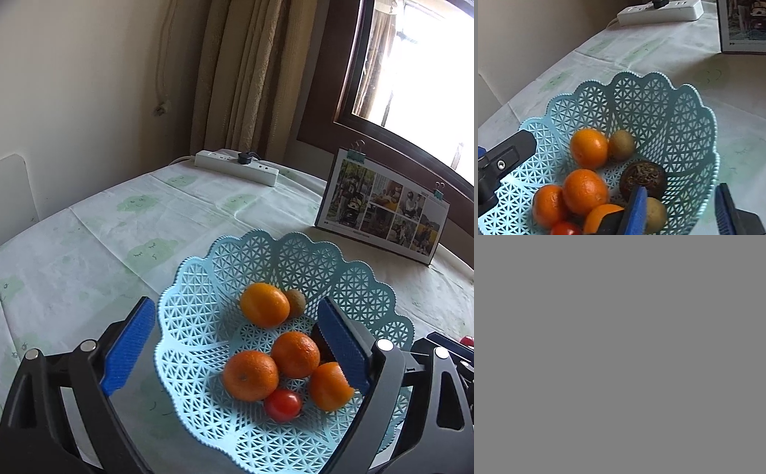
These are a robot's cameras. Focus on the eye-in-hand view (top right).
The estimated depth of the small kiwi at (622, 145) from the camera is 238 mm.
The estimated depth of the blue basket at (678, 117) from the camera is 218 mm.
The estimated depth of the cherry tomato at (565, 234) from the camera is 187 mm.
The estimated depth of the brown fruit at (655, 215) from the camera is 166 mm.
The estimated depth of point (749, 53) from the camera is 305 mm.
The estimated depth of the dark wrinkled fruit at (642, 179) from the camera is 195 mm.
